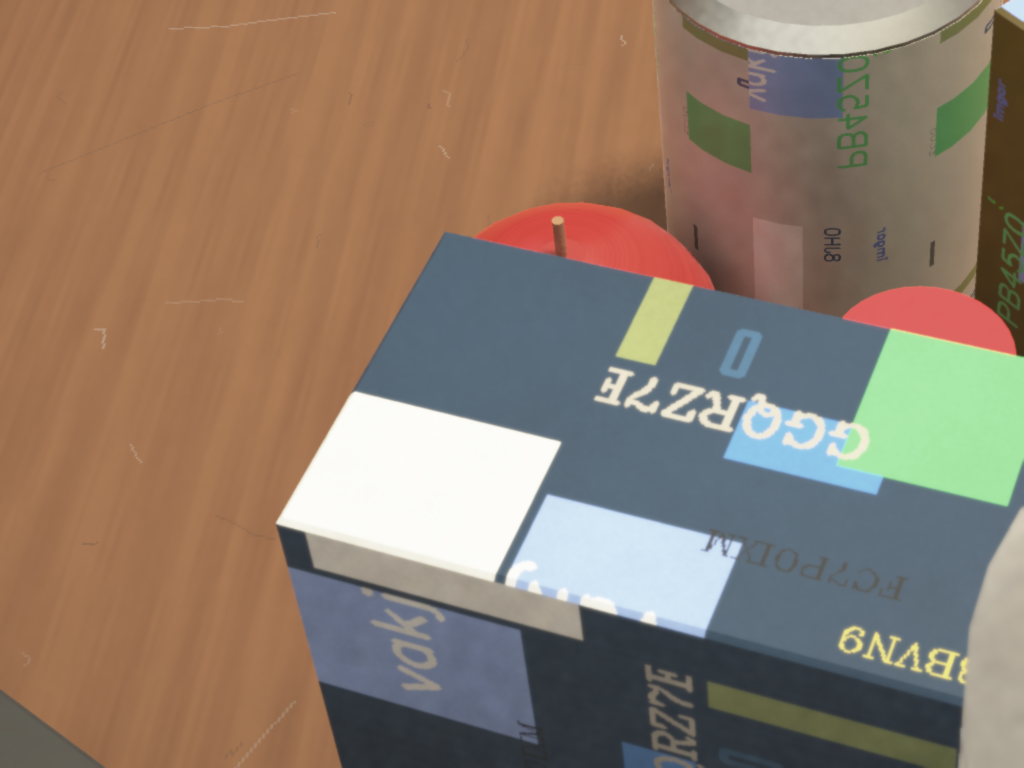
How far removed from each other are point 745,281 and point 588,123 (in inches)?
4.34

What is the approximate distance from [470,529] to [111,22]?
38.5 centimetres

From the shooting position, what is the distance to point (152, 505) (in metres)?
0.552

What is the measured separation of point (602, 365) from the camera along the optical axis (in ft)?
1.123

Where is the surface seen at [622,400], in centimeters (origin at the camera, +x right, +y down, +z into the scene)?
(1.6, 0.2, 33.7)

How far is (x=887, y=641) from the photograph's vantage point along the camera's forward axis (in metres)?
0.306

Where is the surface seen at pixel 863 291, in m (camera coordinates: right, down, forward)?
(0.077, -0.020, 0.525)

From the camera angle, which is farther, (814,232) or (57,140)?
(57,140)

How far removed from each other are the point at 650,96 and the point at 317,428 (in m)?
0.137

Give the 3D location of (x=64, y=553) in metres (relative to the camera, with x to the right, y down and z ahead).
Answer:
(-0.102, 0.039, 0.545)

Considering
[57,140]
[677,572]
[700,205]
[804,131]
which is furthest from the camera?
[57,140]

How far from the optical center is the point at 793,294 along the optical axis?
0.527 meters

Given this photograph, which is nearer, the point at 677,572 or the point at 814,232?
the point at 677,572

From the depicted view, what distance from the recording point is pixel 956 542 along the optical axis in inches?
12.41

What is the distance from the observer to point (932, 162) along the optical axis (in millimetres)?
503

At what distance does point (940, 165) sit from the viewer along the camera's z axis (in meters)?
0.506

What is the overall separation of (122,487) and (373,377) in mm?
225

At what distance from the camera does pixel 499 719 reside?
34.5 cm

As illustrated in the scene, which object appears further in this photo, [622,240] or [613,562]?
[622,240]

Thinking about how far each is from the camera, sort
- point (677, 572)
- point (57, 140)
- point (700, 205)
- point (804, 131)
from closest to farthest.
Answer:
point (677, 572) → point (804, 131) → point (700, 205) → point (57, 140)

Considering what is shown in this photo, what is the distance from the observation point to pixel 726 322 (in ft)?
1.134

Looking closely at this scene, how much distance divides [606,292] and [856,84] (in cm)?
14.7

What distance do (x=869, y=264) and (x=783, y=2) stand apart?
0.068m
